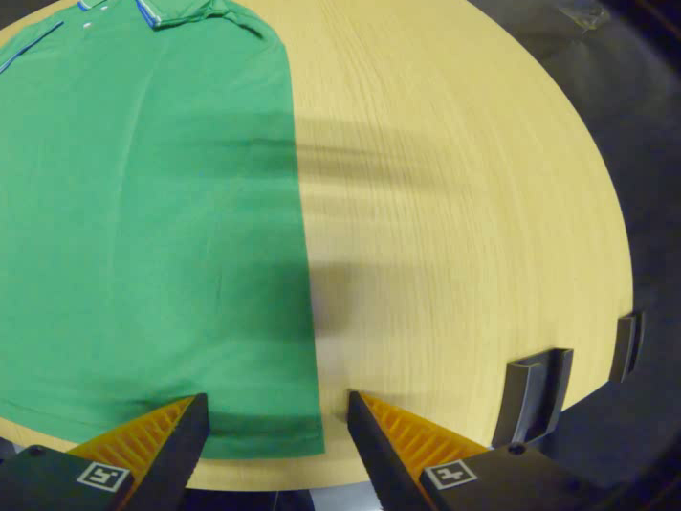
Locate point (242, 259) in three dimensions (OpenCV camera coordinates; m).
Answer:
(-0.045, 0.002, 0.136)

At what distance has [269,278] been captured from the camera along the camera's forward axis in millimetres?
138

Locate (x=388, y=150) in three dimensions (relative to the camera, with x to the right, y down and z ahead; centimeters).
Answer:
(3.0, -6.8, 16.8)

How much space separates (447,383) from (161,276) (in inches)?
6.43

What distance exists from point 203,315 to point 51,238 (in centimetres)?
10.3

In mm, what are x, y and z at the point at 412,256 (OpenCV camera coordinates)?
(38, 1, 158)

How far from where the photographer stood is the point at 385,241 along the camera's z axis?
0.512ft

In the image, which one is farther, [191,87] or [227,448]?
[191,87]

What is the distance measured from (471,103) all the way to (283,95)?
14.4cm

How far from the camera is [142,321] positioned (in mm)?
118

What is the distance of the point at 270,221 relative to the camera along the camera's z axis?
0.468 ft

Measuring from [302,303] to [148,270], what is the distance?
0.249 feet

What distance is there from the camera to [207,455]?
0.380 feet

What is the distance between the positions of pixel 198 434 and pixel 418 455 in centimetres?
9.6

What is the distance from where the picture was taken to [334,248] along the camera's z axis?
5.86 inches

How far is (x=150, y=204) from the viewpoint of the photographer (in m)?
0.129

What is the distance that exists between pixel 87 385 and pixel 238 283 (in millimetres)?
104

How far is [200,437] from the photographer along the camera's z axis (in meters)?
0.107

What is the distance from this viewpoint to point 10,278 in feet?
0.316

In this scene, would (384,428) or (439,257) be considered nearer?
(384,428)

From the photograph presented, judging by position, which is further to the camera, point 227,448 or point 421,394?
point 421,394
